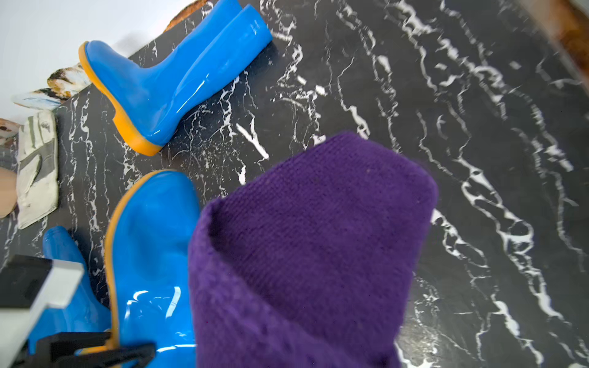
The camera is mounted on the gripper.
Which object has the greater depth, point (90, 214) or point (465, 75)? point (90, 214)
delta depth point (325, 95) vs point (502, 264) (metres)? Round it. 0.09 m
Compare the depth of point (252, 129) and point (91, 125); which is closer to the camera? point (252, 129)
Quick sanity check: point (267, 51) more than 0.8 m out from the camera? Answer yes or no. no
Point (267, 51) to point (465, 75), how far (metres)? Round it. 0.27 m
